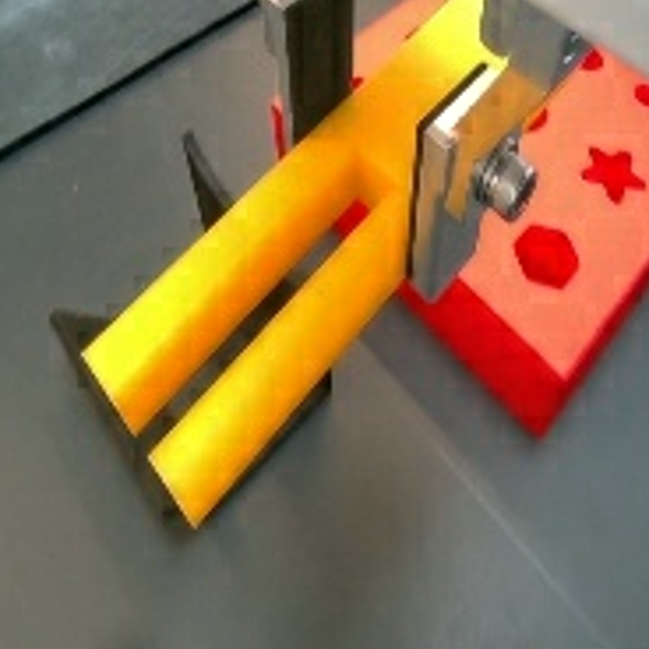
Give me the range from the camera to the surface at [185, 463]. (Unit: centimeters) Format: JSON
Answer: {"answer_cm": 11.9}
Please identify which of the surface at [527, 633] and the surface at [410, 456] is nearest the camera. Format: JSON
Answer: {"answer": "surface at [527, 633]"}
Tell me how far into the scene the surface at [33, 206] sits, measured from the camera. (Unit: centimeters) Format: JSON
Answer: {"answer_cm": 40.6}
